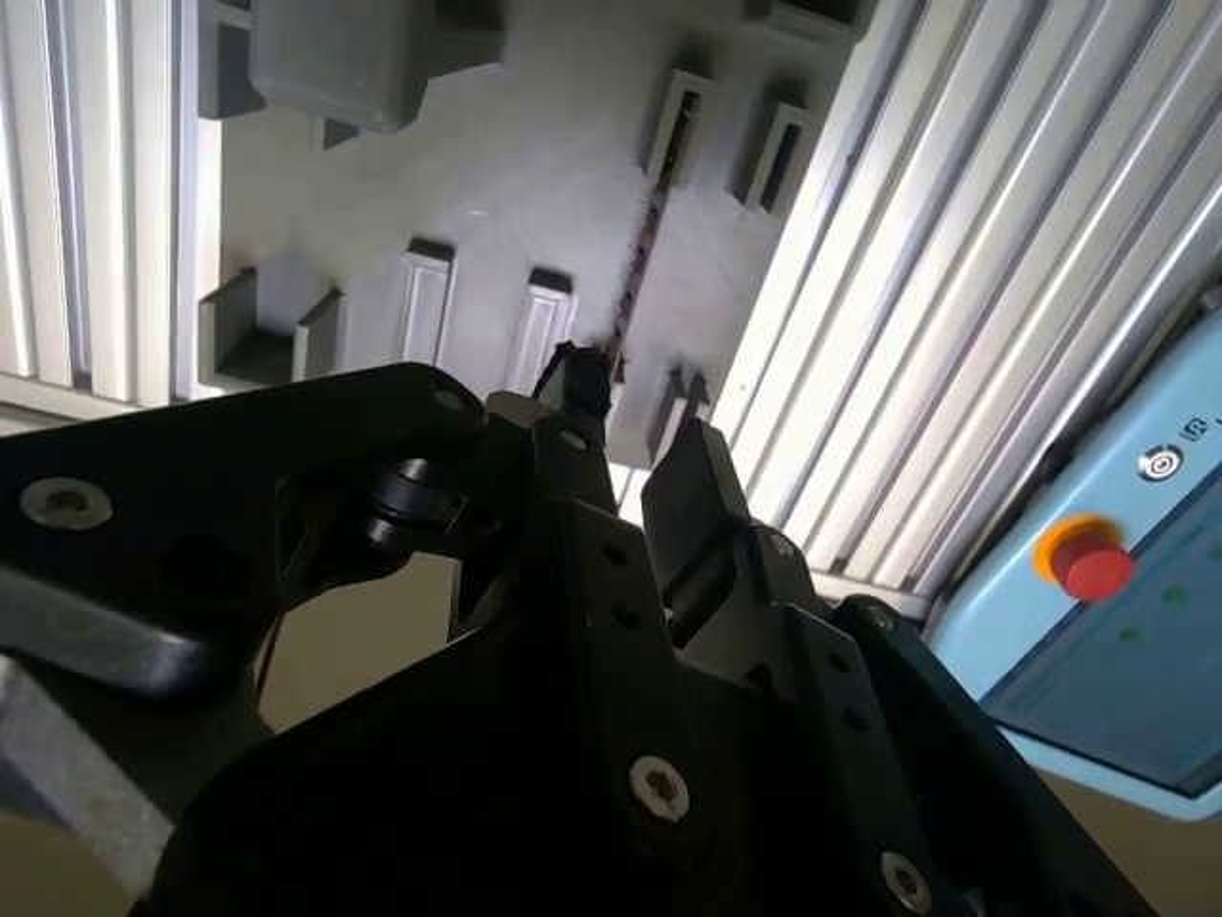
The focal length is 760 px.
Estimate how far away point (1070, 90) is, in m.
0.268
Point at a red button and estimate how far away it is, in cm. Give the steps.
Location: (1093, 568)
Edge pixels: (1065, 541), (1118, 593)
Apparent span = sqrt((1118 - 1065)**2 + (593 - 541)**2) = 74 px
Real span ~ 3.0 cm
Depth = focal length * real span / apparent span = 760 * 3.0 / 74 = 30.8 cm
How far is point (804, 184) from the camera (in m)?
0.284
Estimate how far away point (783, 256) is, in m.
0.298
